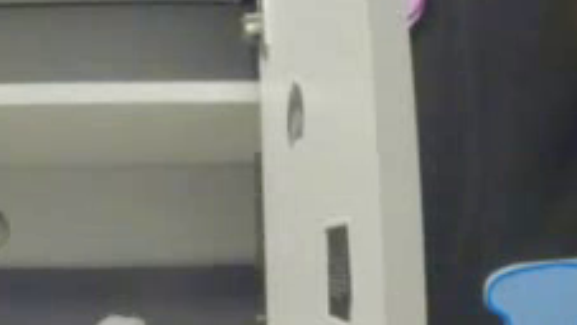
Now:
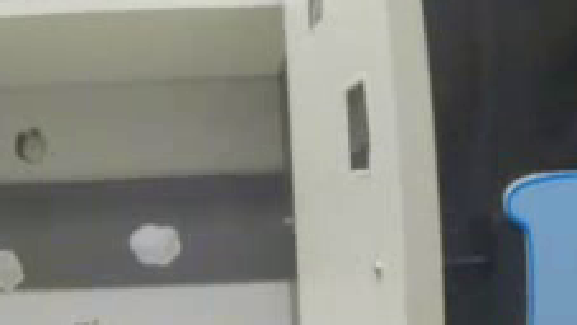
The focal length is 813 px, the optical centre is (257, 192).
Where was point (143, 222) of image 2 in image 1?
[109, 311]
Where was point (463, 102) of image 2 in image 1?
[446, 186]
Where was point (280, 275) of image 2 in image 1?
out of view
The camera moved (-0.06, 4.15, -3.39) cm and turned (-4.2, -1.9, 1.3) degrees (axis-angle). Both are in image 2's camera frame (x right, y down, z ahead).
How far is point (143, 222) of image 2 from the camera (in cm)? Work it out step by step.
In image 1: (109, 311)
Lens distortion: too large to triangulate
Depth by eye ≈ 82.4 cm
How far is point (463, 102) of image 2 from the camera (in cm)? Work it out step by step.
In image 1: (446, 186)
Lens distortion: too large to triangulate
Depth by eye ≈ 95.0 cm
